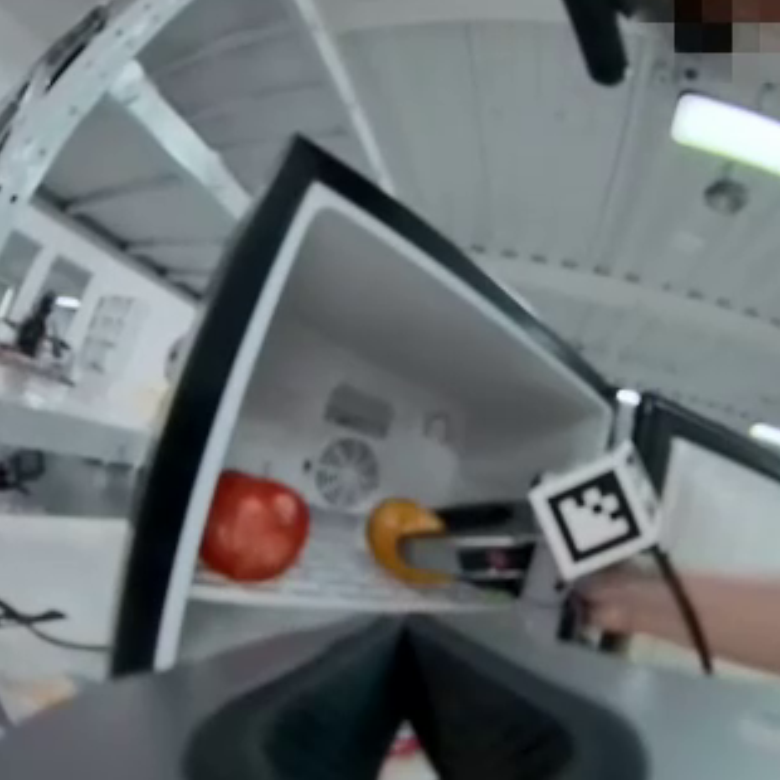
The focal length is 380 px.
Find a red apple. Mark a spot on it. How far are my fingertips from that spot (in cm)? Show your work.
Where the fingertips would meet: at (424, 601), depth: about 11.0 cm
Red apple: at (257, 527), depth: about 22.1 cm
Ahead = object depth - fingertip depth = 22.1 - 11.0 = 11.1 cm
Right of the fingertips: about -9.4 cm
Down from the fingertips: about 0.8 cm
Distance = sqrt(ahead^2 + right^2 + down^2) = sqrt(11.1^2 + (-9.4)^2 + 0.8^2) = 14.6 cm
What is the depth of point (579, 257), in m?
2.402
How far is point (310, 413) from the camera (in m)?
0.412
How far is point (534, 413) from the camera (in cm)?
45.3
